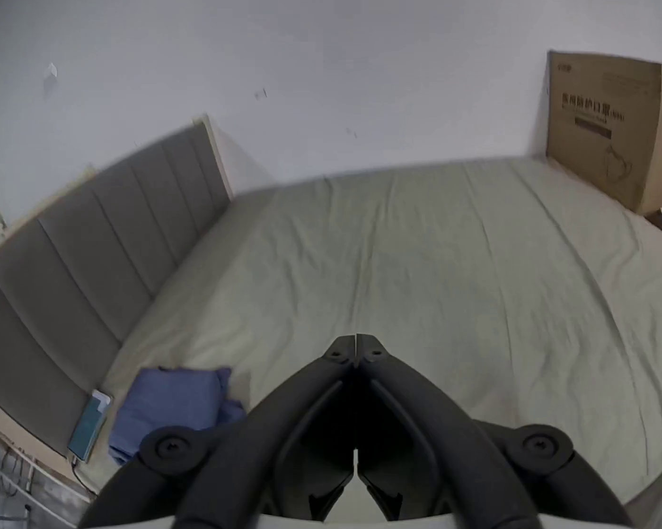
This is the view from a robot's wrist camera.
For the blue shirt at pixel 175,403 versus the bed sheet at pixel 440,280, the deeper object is the bed sheet.
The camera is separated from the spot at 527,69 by seventy centimetres.
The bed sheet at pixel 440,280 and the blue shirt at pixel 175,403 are fifty-three centimetres apart.
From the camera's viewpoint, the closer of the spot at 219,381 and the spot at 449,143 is the spot at 219,381.
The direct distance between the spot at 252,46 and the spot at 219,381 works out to one hundred seven centimetres.
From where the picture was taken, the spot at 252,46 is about seventy-six centimetres away.
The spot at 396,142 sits ninety-seven centimetres from the camera.
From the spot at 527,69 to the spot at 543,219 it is seventy-four centimetres.
